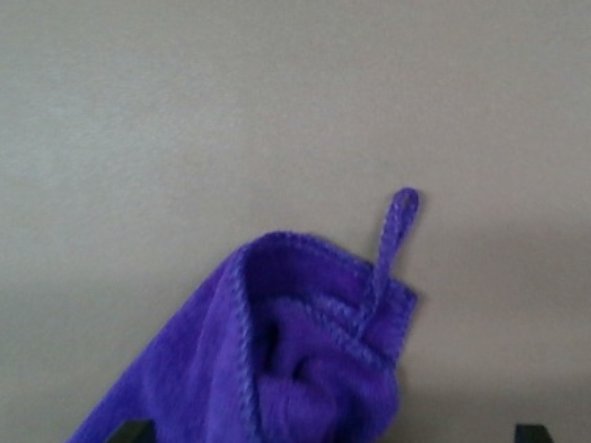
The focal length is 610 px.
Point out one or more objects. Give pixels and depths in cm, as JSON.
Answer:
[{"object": "cloth", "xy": [291, 440], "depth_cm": 18.2}]

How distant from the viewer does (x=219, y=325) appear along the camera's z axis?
0.20m

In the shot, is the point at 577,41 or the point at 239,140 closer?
the point at 577,41

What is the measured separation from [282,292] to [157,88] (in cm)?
9.2

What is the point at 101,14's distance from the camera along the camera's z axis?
242 mm

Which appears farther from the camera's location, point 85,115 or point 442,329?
point 85,115

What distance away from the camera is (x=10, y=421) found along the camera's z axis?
0.855ft

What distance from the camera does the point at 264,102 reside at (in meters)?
0.23

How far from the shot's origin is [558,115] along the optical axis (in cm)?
20.6

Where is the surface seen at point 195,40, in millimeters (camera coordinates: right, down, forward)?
(-37, -68, 234)

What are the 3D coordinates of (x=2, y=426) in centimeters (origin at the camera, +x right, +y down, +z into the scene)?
(-11.6, 8.2, 26.1)

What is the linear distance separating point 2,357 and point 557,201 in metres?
0.22

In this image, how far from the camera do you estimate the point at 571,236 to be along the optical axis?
20.7cm

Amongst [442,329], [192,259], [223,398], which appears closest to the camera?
[223,398]

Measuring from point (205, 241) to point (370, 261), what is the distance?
0.06 meters

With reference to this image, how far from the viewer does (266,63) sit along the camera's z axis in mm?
229

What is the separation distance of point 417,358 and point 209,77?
0.13m

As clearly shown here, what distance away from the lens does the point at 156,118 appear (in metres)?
0.24
